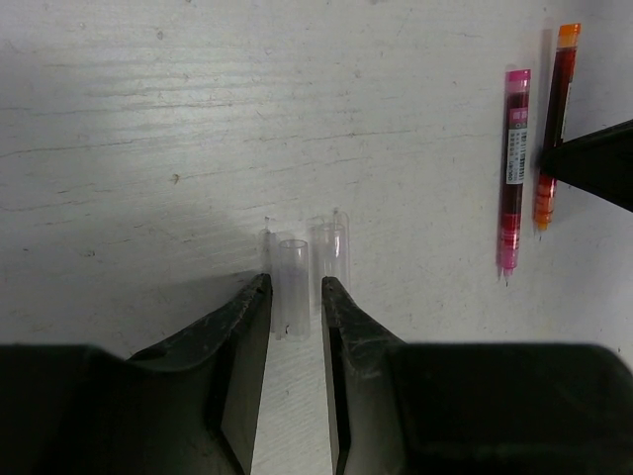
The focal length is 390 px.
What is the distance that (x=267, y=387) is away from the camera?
0.542 feet

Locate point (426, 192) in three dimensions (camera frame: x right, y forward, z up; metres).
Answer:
(0.057, 0.188, 0.024)

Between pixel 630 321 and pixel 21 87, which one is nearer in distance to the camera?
pixel 21 87

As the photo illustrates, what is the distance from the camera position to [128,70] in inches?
4.37

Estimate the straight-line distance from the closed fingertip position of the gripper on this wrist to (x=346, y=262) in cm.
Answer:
3.2

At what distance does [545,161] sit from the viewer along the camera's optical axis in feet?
0.733

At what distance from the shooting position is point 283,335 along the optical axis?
0.534 ft

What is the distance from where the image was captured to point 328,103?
0.148 metres

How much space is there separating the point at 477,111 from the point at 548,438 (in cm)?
19.4

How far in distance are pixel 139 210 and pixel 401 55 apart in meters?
0.120

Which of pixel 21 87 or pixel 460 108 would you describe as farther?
pixel 460 108

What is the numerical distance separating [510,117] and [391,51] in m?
0.086

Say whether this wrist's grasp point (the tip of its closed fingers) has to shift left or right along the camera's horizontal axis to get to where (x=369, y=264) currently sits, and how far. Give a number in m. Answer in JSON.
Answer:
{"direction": "right", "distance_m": 0.033}

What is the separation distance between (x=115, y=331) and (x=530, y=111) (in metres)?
0.233

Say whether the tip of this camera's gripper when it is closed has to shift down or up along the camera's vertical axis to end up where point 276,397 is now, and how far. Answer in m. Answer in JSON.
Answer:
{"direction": "down", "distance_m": 0.051}

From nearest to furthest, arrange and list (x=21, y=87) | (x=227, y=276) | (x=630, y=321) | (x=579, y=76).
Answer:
(x=21, y=87)
(x=227, y=276)
(x=579, y=76)
(x=630, y=321)

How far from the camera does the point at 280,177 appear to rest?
0.145 meters

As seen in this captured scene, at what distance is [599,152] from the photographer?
0.206 m

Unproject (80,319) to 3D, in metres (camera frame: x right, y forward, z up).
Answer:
(-0.071, 0.120, -0.024)

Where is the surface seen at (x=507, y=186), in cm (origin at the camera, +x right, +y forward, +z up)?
(11.1, 21.5, 3.1)

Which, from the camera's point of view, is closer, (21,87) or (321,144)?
(21,87)

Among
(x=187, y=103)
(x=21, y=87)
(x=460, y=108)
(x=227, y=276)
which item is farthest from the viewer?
(x=460, y=108)

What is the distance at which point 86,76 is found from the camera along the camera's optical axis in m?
0.106

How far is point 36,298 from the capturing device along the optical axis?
11.2 cm

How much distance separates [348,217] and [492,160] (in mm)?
98

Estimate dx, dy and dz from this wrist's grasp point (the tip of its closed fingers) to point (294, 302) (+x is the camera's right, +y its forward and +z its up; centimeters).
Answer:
(-0.1, 1.2, -0.9)

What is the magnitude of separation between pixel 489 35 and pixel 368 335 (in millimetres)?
171
